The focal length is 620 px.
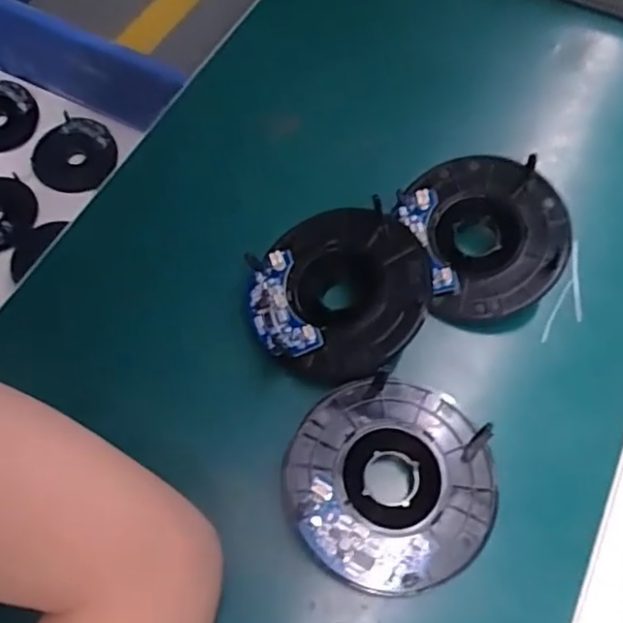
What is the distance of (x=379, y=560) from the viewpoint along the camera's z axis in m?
0.283

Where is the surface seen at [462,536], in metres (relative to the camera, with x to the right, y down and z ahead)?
(0.073, 0.108, 0.299)

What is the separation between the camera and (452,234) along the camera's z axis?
0.382 metres

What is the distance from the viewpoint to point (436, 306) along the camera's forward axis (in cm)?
36.6

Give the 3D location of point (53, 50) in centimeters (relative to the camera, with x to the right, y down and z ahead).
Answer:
(-31.1, -31.4, 74.8)

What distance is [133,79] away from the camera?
74.1 centimetres

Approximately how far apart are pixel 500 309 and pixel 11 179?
2.108 feet

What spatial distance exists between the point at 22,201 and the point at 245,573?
0.615 m

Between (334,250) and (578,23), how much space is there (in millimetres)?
293

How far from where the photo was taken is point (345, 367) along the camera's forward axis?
33.3cm

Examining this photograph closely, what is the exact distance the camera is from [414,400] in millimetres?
327

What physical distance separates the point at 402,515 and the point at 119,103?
674 millimetres

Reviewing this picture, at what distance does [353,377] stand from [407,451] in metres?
0.048

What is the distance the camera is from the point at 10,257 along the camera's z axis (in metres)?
0.735

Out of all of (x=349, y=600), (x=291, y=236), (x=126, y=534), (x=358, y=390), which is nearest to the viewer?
(x=126, y=534)

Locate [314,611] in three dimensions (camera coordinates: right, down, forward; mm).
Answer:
(2, 145, 299)

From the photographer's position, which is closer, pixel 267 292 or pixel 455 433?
pixel 455 433

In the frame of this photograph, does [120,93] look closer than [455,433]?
No

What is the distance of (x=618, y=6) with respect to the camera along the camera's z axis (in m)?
0.477

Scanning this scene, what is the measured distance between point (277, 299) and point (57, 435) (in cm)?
14.3

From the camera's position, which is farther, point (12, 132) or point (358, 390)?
point (12, 132)

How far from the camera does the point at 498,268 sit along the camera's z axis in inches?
14.30

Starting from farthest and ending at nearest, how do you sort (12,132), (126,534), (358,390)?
1. (12,132)
2. (358,390)
3. (126,534)
